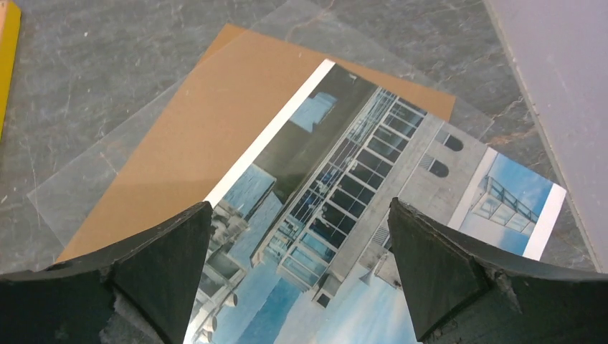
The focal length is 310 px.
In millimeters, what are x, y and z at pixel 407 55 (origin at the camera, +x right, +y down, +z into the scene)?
(131, -147, 385)

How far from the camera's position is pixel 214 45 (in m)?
0.394

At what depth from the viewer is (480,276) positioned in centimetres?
7.3

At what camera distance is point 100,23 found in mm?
417

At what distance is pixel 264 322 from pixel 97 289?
22.6 cm

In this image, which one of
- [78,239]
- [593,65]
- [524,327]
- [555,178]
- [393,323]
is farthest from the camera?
[593,65]

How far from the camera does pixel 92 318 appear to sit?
65 mm

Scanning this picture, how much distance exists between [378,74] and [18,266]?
425 mm

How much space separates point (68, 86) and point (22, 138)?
3.10 inches

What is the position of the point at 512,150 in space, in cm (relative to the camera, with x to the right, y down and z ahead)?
(22.6, -2.4, 33.2)

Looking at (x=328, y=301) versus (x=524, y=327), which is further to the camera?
(x=328, y=301)

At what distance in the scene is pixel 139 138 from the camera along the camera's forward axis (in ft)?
1.131

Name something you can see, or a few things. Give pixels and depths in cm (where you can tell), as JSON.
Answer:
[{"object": "clear sheet", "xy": [86, 186]}, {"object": "brown panel", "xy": [201, 136], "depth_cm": 34.1}]

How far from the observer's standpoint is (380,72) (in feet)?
1.222

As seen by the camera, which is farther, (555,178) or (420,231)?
(555,178)

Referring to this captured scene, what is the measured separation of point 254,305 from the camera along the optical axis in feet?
0.891

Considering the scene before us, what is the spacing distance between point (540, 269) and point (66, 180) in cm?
39.8

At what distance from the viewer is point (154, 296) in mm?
92
